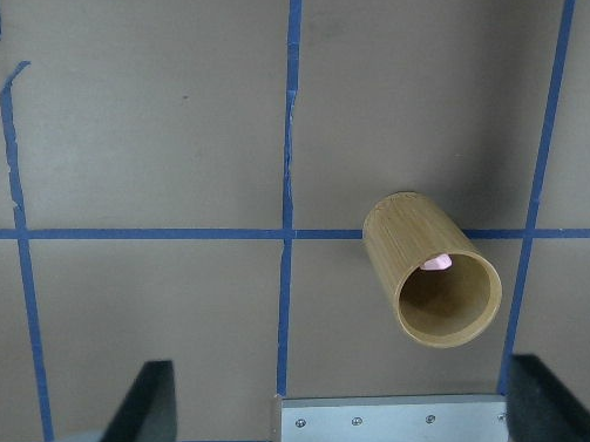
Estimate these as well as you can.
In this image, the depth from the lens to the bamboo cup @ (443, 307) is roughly forty-five centimetres.
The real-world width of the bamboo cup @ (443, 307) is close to eight centimetres.
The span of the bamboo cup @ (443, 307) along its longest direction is fourteen centimetres.
